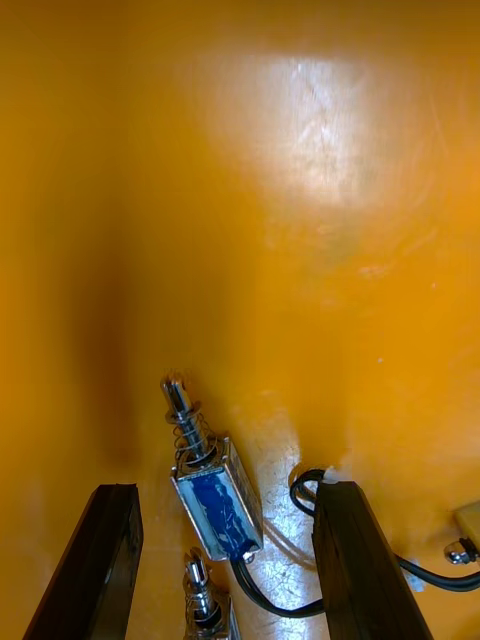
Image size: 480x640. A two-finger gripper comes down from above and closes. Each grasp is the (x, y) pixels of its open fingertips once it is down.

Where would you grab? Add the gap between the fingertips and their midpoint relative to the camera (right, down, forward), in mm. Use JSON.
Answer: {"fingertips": [[166, 528], [295, 490]], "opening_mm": 39, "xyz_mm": [0, 57, 111]}

